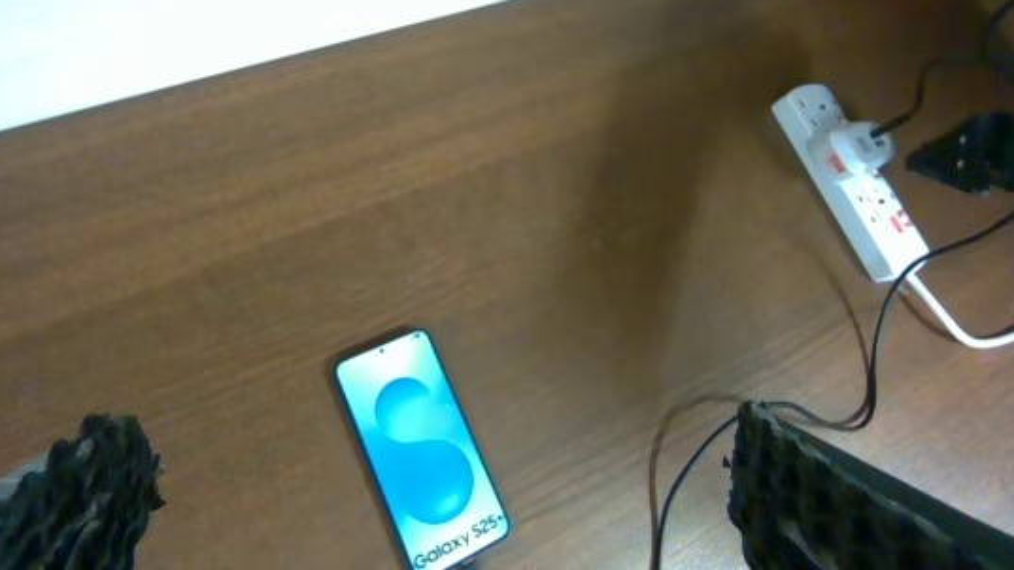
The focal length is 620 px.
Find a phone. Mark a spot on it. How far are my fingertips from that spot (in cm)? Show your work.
Where the fingertips would meet: at (441, 448), depth ≈ 9.5 cm
Phone: at (418, 444), depth ≈ 43.5 cm
Forward = object depth − fingertip depth = 43.5 − 9.5 = 34.0 cm
Right of the fingertips ≈ -2.0 cm
Down from the fingertips ≈ 11.7 cm
Straight-line distance = √(forward² + right² + down²) = √(34.0² + (-2.0)² + 11.7²) = 36.0 cm
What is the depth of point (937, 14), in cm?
76.5
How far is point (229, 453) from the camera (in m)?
0.411
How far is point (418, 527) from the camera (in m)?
0.417
